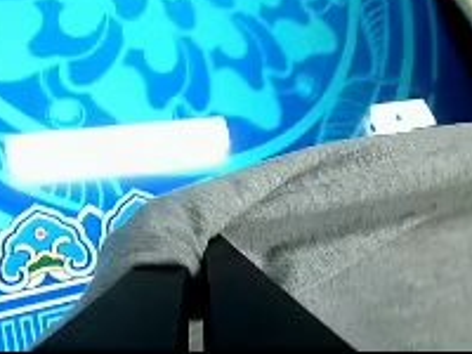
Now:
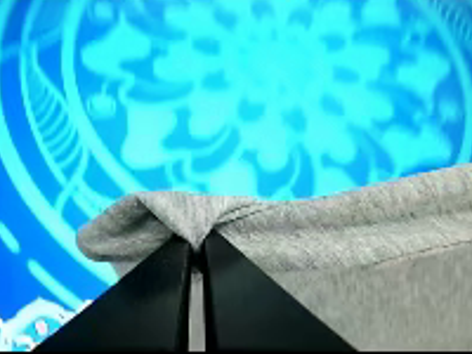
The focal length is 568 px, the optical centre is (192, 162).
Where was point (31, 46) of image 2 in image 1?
out of view
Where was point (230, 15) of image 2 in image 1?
out of view
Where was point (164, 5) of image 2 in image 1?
out of view
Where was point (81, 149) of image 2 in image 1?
out of view
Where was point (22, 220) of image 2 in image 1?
out of view
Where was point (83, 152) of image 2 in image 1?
out of view
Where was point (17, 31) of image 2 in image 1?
out of view
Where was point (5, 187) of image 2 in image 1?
out of view
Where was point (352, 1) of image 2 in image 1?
out of view
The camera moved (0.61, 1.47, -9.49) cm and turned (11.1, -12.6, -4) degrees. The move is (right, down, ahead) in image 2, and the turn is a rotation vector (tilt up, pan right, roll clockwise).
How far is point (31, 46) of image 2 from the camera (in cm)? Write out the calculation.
Same point in image 1: out of view, so can't triangulate
Depth ≈ 73.1 cm
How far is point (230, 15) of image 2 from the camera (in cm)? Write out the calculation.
Same point in image 1: out of view, so can't triangulate
Depth ≈ 78.7 cm
